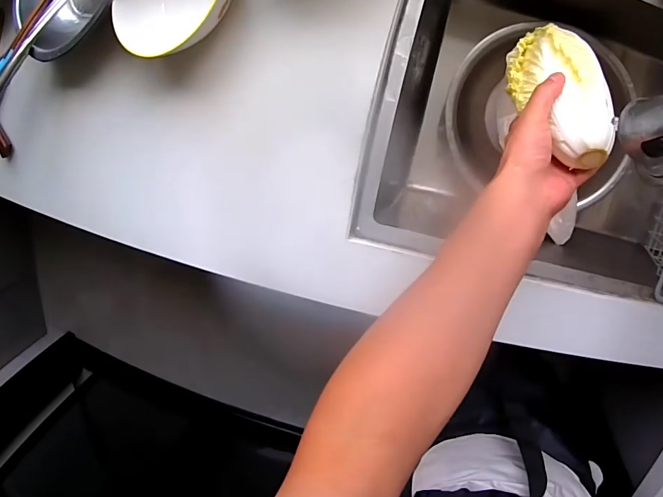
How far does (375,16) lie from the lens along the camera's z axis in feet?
1.47

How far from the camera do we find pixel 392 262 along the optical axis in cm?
52.7

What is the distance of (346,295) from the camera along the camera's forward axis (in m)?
0.56

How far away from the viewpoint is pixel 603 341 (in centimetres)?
46.7

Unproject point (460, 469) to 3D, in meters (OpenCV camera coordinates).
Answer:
(0.128, 0.247, 0.425)

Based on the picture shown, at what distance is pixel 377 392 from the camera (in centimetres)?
27.4

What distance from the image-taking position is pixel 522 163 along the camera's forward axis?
1.088ft

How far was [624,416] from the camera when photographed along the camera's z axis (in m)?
0.89

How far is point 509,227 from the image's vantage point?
0.32 meters

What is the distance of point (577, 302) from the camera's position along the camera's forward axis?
47.4cm

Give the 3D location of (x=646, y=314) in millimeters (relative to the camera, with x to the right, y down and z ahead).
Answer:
(404, 91, 457)

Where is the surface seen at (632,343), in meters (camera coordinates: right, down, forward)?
(0.384, 0.130, 0.459)
